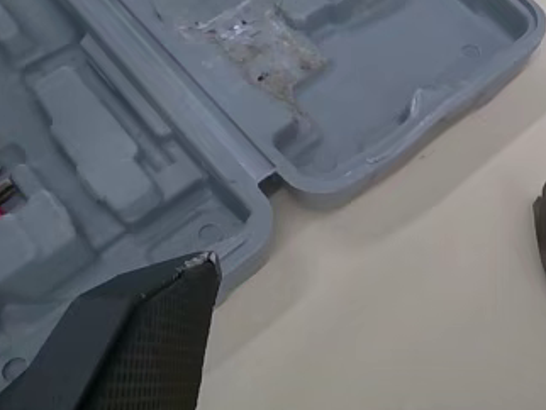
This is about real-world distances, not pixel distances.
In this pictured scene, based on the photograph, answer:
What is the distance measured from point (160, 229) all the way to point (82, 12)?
3.76 inches

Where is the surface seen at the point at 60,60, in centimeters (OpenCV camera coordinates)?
(-7.8, -5.4, 26.7)

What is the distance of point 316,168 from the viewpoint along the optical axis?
0.755 ft

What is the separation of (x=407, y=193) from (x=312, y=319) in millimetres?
56

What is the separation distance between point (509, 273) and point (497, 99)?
0.071 meters

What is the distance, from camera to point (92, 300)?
0.264 feet

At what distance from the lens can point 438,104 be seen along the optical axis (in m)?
0.223

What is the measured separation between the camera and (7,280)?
21.9 cm

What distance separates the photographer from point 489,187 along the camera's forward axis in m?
0.231

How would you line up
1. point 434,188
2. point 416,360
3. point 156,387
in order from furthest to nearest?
point 434,188
point 416,360
point 156,387

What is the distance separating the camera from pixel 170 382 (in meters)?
0.084

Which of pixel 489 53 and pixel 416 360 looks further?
pixel 489 53

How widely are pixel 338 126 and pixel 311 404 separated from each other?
9.6 cm

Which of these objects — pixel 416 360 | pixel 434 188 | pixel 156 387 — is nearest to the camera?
pixel 156 387

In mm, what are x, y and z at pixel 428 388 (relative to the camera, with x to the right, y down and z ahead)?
(49, 58, 205)

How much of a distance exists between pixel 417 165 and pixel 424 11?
6.7 centimetres

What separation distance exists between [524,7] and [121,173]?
158 mm

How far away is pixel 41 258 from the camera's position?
0.221 metres

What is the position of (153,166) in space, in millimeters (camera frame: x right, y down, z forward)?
(-39, -13, 235)

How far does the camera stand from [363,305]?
218 millimetres

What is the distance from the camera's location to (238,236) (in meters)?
0.211

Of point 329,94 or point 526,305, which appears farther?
point 329,94

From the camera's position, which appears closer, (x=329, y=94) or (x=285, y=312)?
(x=285, y=312)
